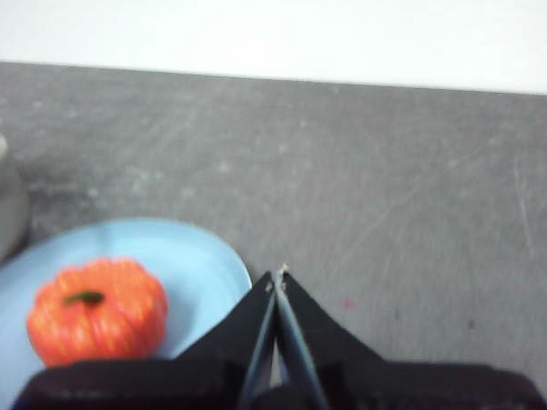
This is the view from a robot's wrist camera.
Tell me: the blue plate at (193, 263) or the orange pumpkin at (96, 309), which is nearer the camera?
the orange pumpkin
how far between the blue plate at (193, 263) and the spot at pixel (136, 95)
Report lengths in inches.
17.2 inches
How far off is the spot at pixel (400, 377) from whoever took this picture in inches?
2.2 inches
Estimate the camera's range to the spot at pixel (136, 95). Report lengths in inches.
26.7 inches
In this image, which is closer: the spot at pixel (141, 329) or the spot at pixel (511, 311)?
the spot at pixel (141, 329)
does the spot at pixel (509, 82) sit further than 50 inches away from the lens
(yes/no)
no
